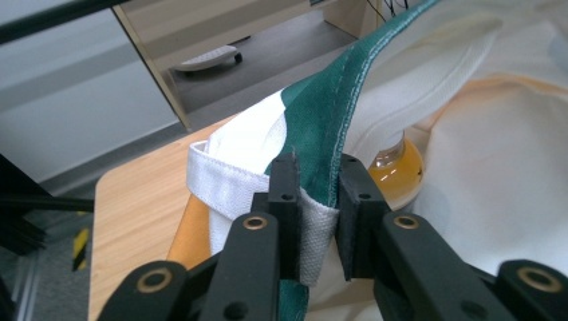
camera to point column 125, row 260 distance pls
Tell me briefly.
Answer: The depth is 0.32 meters.
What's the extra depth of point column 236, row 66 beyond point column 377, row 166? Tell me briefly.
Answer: The gap is 1.70 meters.
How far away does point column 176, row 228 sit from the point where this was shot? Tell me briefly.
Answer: It's roughly 0.34 meters from the lens.
